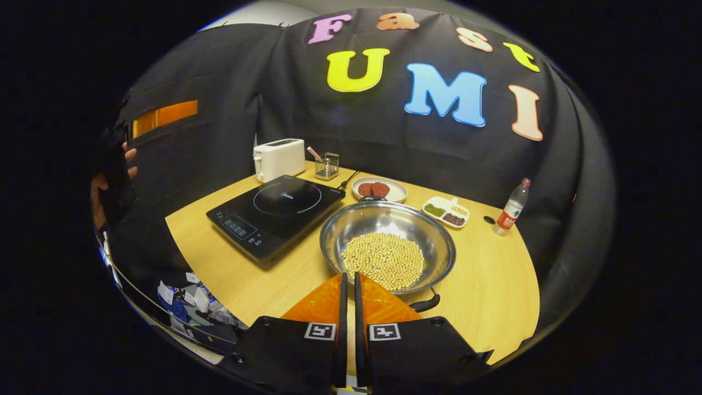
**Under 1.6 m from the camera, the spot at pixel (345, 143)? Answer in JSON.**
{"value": true}

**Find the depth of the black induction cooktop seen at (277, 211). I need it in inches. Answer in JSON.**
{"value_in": 15.6}

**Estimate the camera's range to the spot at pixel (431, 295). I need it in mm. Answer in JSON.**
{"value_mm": 271}

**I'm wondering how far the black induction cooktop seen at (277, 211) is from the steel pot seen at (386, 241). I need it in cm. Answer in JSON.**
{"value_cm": 27.2}

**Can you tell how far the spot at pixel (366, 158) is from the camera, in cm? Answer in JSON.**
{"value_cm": 83.6}

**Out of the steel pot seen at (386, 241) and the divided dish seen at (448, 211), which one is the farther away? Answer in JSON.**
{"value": "divided dish"}

